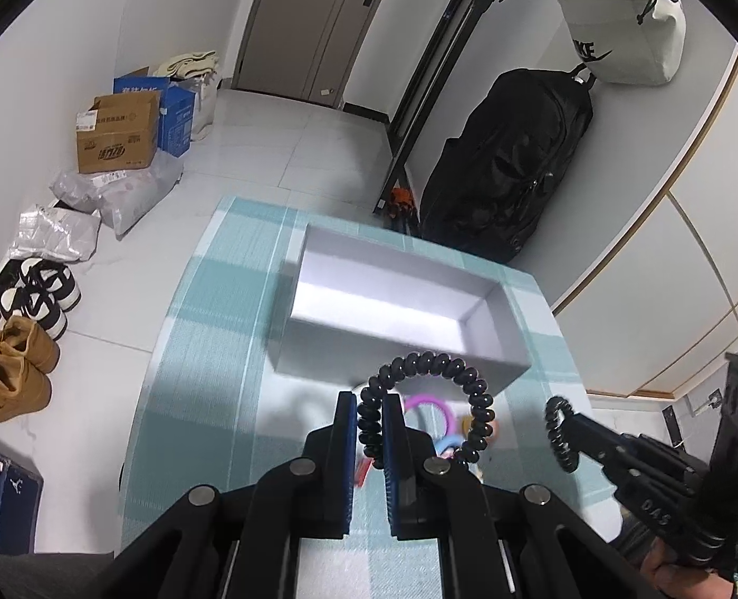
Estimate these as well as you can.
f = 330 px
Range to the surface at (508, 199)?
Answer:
0.51 m
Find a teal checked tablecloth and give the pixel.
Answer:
(209, 361)
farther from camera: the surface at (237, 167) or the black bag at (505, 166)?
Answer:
the surface at (237, 167)
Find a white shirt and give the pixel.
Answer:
I don't see a white shirt.
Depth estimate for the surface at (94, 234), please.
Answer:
0.67 m
